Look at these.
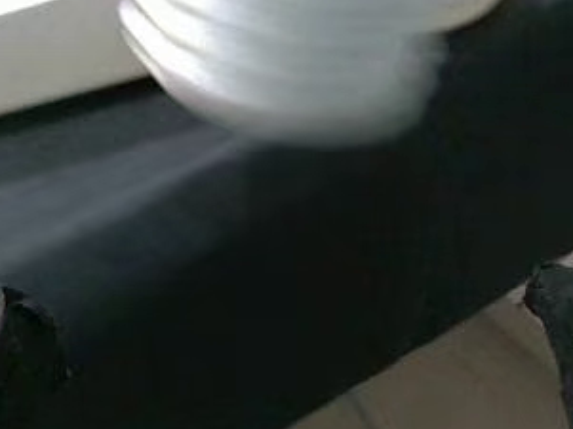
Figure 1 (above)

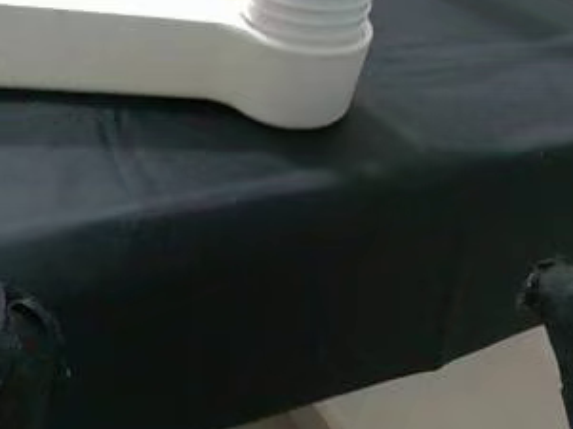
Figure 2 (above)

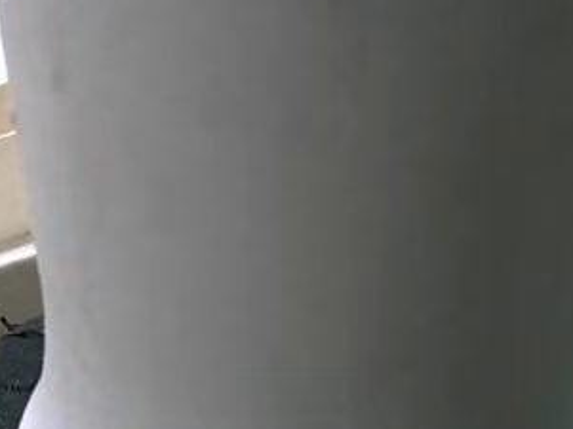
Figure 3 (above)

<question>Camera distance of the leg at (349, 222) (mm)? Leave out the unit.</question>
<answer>50</answer>
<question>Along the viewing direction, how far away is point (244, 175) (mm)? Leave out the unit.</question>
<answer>50</answer>
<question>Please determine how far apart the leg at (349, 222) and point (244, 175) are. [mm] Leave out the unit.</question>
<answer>7</answer>
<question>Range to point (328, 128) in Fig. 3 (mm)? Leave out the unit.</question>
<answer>48</answer>
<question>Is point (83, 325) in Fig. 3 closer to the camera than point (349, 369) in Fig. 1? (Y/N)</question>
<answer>Y</answer>
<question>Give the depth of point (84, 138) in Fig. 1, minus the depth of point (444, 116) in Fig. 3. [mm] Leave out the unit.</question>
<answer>178</answer>
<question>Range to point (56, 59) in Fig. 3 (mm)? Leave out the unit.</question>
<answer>53</answer>
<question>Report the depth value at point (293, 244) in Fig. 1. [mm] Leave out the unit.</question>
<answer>204</answer>
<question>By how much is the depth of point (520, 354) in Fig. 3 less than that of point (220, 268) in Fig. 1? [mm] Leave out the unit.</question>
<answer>140</answer>
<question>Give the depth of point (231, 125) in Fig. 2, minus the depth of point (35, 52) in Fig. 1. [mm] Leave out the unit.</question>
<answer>51</answer>
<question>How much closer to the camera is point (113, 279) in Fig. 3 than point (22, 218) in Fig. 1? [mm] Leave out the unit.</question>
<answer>148</answer>
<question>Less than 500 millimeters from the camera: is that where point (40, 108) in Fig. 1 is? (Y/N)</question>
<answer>Y</answer>
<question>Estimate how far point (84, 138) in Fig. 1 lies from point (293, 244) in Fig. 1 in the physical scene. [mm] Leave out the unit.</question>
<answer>72</answer>
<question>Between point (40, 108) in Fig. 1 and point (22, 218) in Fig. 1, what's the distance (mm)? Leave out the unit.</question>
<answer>51</answer>
